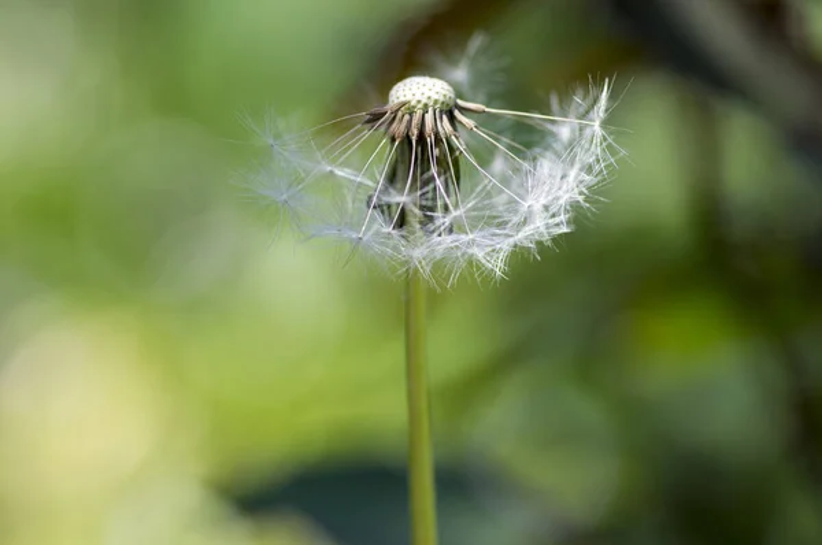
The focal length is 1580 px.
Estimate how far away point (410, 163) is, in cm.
17.7
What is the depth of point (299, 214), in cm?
20.0
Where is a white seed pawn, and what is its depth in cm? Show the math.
Location: (444, 177)
Edge pixels: (260, 191), (611, 163)
Apparent size = sqrt((611 - 260)^2 + (191 - 163)^2) = 352 px
Physical size: about 4.2 cm
Distance = focal length * physical size / apparent size = 1580 * 4.2 / 352 = 18.9 cm
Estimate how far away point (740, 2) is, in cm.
24.8
